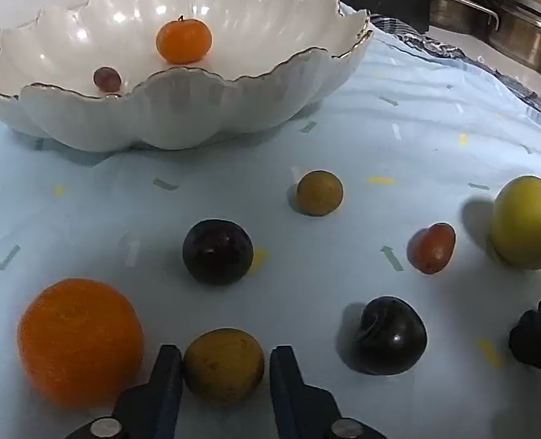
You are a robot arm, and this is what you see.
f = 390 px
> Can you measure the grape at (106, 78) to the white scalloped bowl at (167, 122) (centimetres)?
13.8
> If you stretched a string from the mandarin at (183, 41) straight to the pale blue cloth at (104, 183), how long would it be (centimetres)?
16.1
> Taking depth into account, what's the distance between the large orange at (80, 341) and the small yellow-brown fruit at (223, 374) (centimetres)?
4.5
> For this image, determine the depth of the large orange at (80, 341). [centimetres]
10.1
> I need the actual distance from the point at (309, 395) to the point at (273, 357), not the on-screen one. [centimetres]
2.4
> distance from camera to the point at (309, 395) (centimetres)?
8.8
